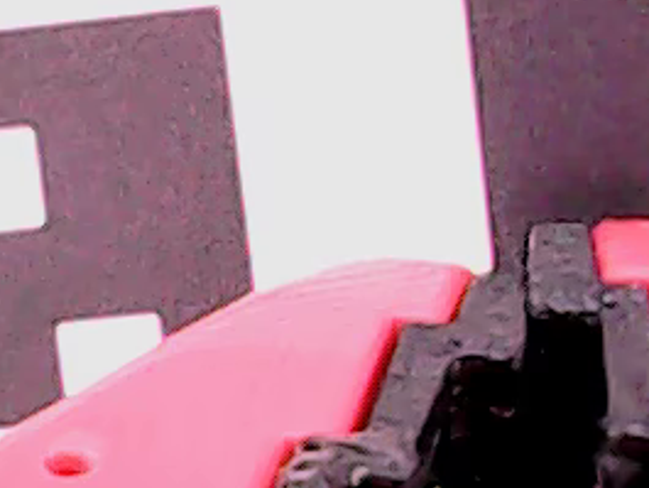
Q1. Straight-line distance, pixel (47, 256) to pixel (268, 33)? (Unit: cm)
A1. 1.4 centimeters

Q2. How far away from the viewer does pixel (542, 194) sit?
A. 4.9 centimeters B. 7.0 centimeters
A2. B

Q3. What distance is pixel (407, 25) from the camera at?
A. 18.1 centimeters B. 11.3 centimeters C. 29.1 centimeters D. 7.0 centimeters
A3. D

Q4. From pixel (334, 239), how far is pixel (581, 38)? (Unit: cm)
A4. 1.4 centimeters

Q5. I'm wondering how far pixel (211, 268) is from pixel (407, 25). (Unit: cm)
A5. 1.4 centimeters

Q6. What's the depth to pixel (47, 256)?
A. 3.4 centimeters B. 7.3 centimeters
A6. B

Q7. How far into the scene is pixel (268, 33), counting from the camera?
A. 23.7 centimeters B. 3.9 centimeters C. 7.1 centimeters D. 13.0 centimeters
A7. C

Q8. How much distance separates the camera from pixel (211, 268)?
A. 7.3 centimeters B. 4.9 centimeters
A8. A

